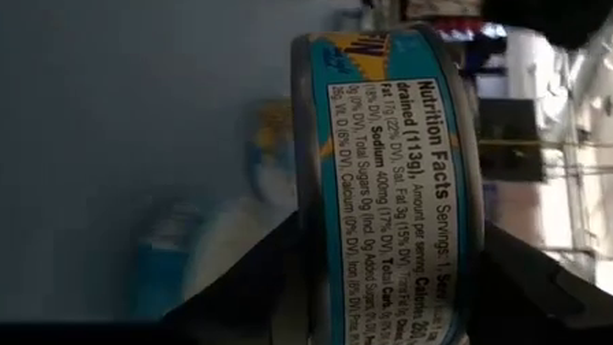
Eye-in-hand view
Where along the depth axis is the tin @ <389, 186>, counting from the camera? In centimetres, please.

around 8.0 cm

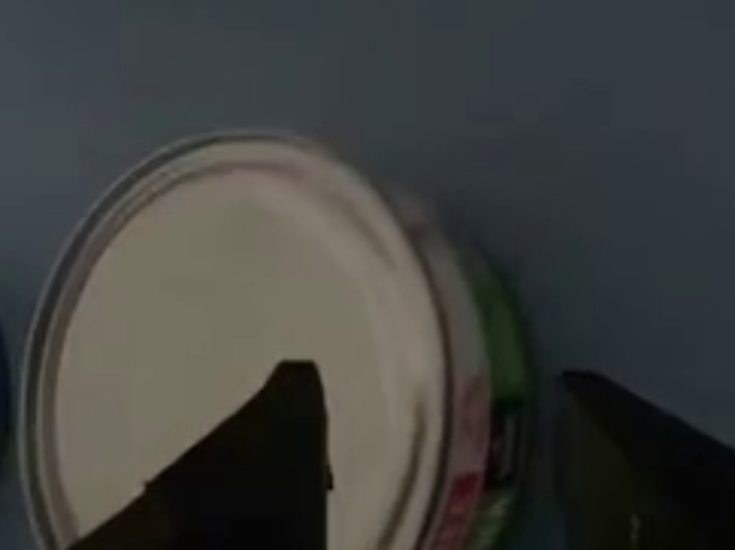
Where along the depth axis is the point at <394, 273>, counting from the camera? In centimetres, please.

around 13.4 cm

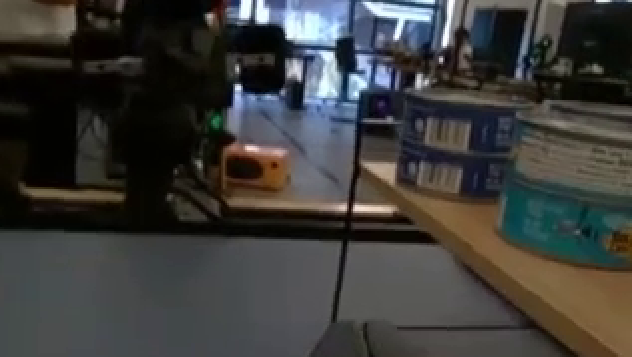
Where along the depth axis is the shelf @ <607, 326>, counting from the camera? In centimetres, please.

around 25.1 cm

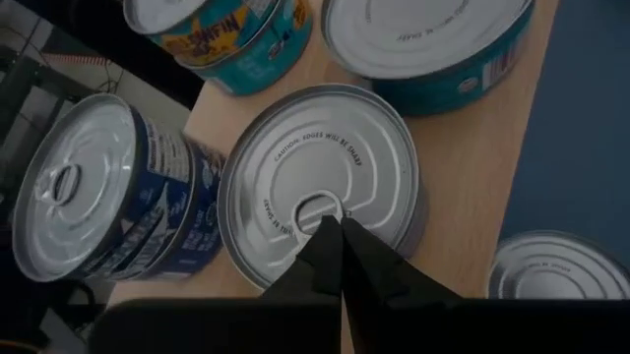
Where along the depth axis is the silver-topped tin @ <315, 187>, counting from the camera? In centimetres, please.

around 11.8 cm

